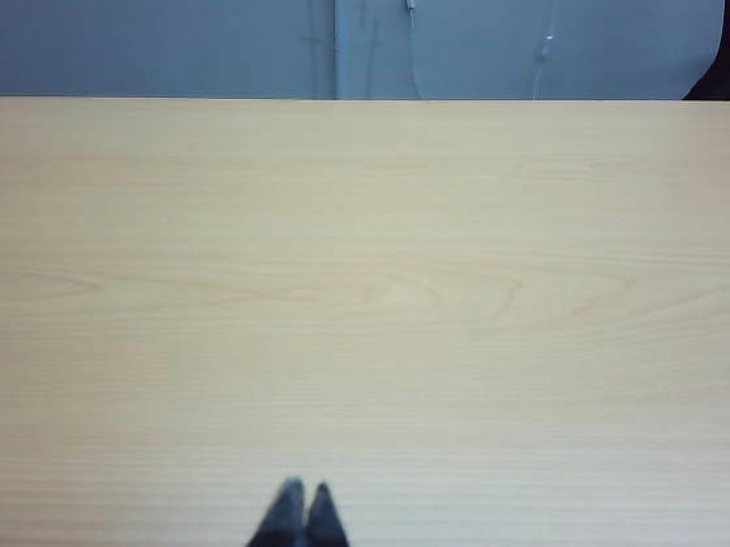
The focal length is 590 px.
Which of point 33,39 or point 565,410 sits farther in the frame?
point 33,39

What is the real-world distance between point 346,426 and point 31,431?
0.496ft

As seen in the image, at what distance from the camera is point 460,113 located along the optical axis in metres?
0.670

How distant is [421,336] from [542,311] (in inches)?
3.17

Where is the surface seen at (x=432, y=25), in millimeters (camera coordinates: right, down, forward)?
(170, -628, 1495)

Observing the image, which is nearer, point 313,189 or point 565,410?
point 565,410

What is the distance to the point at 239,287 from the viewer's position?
0.386 metres

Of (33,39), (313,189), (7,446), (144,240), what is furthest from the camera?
(33,39)

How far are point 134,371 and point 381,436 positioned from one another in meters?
0.139

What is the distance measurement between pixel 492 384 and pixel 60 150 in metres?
0.474

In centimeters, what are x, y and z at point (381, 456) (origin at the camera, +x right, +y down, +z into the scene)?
(0.8, 8.5, 27.5)

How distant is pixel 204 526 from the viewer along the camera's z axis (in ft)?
0.806

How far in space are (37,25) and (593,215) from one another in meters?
1.300

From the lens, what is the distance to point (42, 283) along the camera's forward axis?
38.8 centimetres

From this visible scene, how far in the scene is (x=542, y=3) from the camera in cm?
143.7

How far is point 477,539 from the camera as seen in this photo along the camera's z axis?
242 mm

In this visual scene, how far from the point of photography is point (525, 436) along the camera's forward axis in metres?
0.285

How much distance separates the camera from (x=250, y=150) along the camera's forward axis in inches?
22.61

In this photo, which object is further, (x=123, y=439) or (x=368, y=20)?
(x=368, y=20)

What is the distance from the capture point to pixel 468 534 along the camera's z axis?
0.243m

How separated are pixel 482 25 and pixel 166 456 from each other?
4.769ft

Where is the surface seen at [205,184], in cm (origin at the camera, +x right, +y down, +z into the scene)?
(-13.8, -7.7, 51.2)

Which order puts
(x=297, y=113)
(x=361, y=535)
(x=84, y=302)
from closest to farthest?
(x=361, y=535)
(x=84, y=302)
(x=297, y=113)
